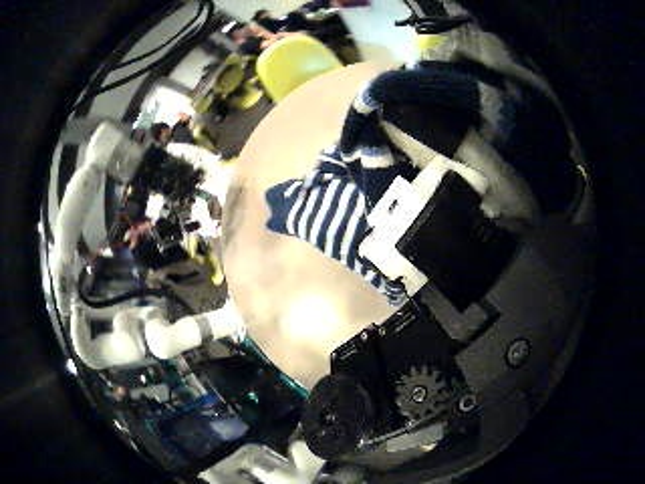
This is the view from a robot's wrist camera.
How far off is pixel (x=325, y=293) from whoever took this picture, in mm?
about 281 millimeters
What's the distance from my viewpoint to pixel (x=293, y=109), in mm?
about 364 millimeters
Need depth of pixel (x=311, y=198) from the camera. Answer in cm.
about 27.1 centimeters
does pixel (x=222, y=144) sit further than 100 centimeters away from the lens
yep
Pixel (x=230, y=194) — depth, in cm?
about 45.6 centimeters
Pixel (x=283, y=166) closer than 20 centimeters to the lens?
nope
